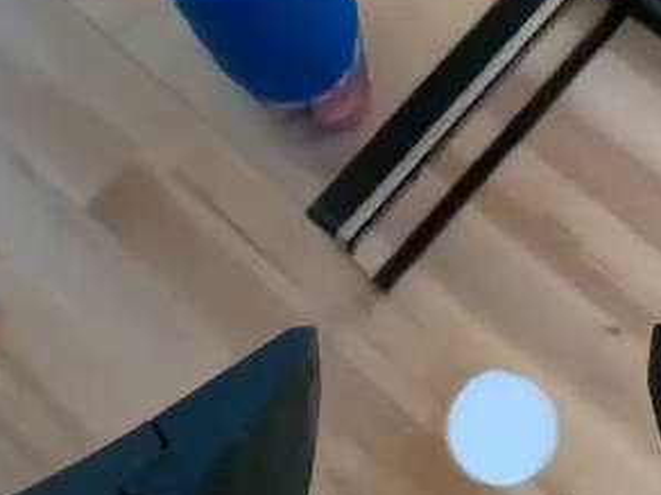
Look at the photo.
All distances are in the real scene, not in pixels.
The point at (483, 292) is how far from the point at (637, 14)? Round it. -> 7 inches
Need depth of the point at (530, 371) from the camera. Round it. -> 14 inches
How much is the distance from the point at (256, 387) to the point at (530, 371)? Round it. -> 12 inches
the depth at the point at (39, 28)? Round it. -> 17 inches
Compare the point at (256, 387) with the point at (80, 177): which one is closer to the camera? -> The point at (256, 387)
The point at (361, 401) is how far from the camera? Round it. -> 15 inches
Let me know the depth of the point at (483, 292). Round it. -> 15 inches
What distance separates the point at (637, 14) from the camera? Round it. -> 15 inches
